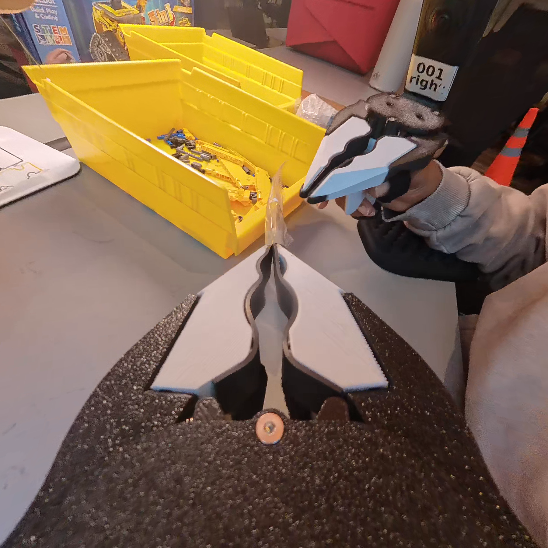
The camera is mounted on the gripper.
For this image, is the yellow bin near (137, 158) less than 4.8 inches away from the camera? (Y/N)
N.
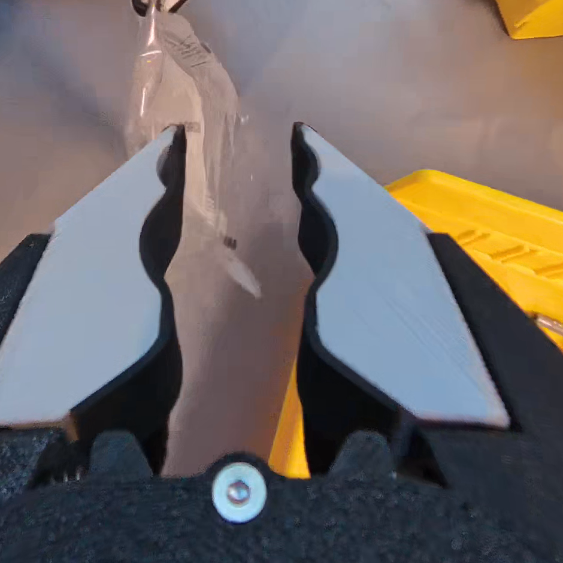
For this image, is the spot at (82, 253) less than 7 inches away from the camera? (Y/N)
Y.
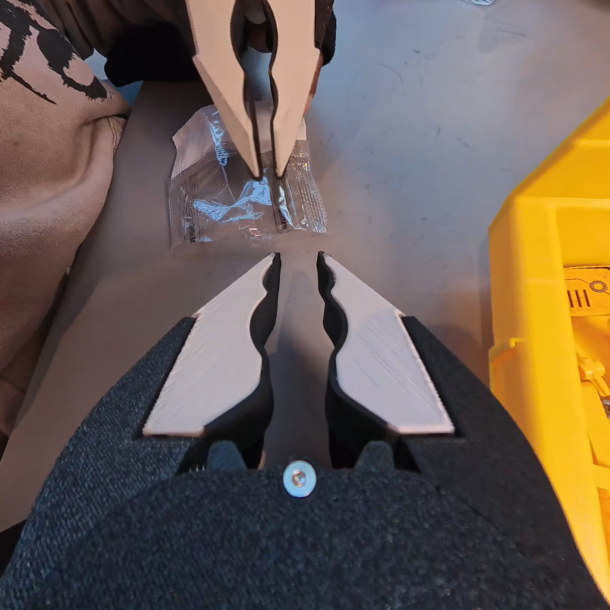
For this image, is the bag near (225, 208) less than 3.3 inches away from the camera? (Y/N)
N.
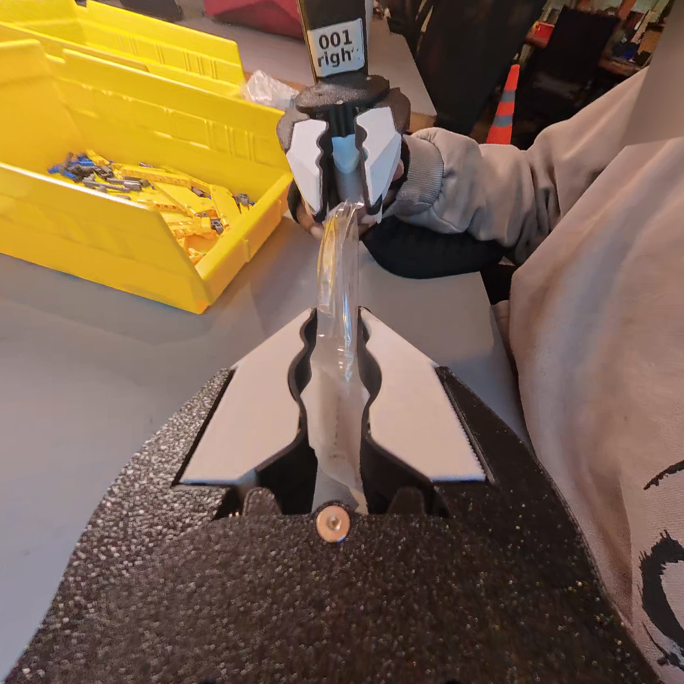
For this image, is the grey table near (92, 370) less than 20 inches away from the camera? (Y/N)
Y.
